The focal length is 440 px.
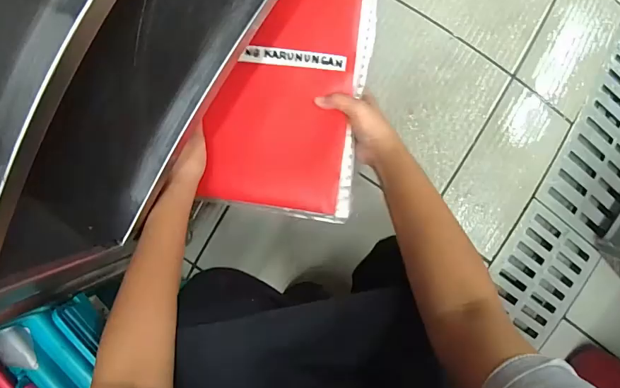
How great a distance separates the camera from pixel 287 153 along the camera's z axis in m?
0.531

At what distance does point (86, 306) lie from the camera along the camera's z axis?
404 millimetres

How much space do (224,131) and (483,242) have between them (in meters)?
0.488

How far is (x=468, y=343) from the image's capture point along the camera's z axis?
1.091 feet

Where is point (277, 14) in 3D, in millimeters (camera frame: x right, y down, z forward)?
(-40, -234, 530)

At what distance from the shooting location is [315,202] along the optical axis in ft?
1.729

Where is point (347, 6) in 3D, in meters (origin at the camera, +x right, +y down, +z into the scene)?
(0.048, -0.239, 0.517)

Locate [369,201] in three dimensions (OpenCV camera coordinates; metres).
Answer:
(0.100, 0.013, 0.732)

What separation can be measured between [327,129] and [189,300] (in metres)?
0.258

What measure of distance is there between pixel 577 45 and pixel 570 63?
0.136ft

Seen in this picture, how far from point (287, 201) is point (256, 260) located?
0.886 ft

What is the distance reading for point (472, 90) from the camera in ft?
2.327

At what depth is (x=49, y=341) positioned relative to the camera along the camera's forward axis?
0.363 metres

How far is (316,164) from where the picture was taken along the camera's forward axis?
525 mm

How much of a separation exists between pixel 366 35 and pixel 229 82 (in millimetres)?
183

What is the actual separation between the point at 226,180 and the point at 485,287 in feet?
1.086

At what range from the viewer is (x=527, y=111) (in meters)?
0.701

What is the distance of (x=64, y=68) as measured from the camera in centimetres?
19.5
